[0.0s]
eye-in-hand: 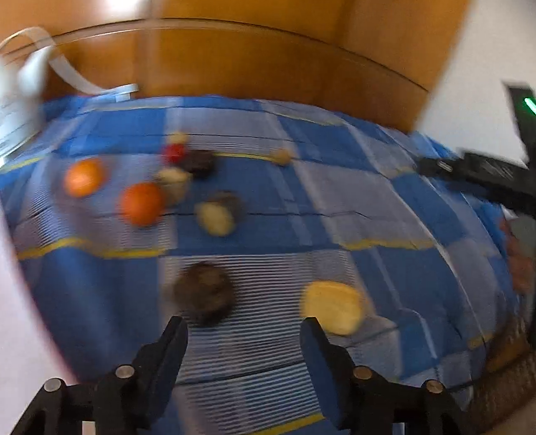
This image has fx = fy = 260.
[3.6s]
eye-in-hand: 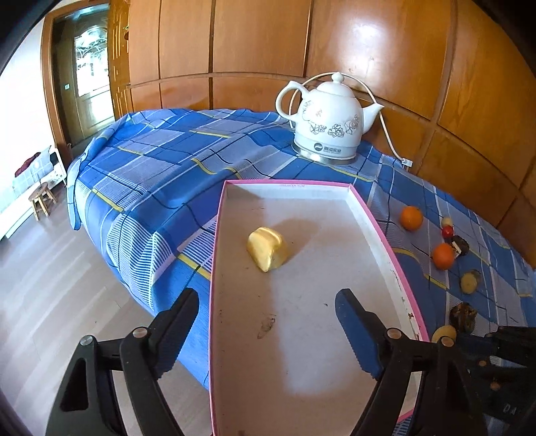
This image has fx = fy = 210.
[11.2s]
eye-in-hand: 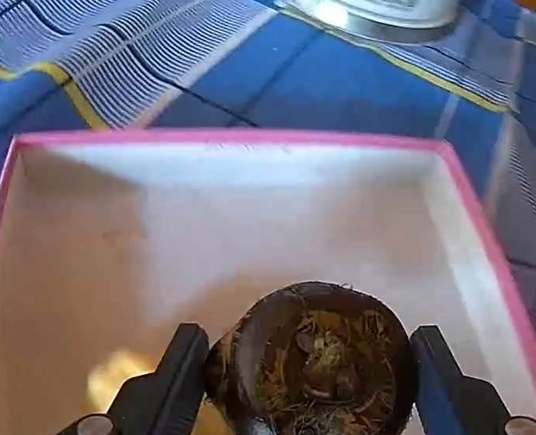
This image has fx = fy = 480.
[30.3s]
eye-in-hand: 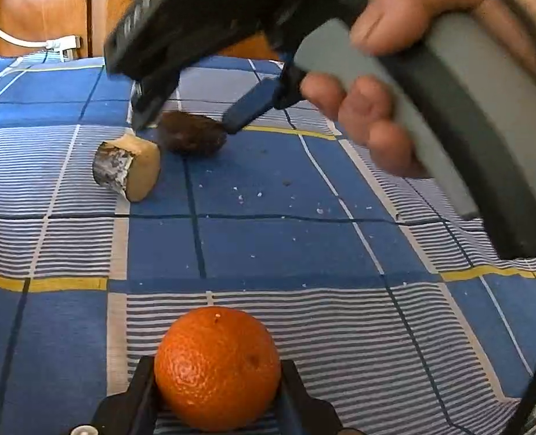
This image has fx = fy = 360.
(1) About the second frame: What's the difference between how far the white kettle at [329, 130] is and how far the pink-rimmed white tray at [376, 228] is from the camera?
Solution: How much farther the white kettle at [329, 130] is than the pink-rimmed white tray at [376, 228] from the camera: 120mm.
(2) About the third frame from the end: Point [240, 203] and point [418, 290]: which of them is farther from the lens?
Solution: Measured from the camera, the farther of point [240, 203] and point [418, 290] is point [240, 203].
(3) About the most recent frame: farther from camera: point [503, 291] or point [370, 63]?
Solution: For point [503, 291] versus point [370, 63], the deeper object is point [503, 291].
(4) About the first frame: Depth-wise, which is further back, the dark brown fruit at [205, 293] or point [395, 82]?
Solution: Between the dark brown fruit at [205, 293] and point [395, 82], the one lying at greater depth is point [395, 82].
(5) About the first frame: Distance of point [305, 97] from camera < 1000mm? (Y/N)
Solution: Y
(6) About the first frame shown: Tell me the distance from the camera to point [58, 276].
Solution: The scene depth at point [58, 276] is 143mm.
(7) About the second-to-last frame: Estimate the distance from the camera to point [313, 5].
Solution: The range from the camera to point [313, 5] is 298mm.
